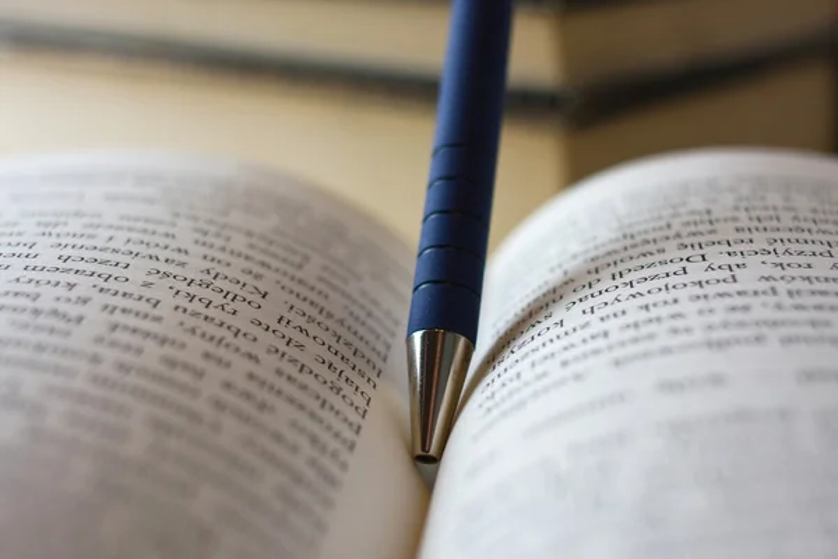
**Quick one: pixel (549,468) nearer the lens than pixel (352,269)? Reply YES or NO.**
YES

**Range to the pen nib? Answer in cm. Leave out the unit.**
18.3

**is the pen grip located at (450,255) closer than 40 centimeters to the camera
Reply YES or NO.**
YES

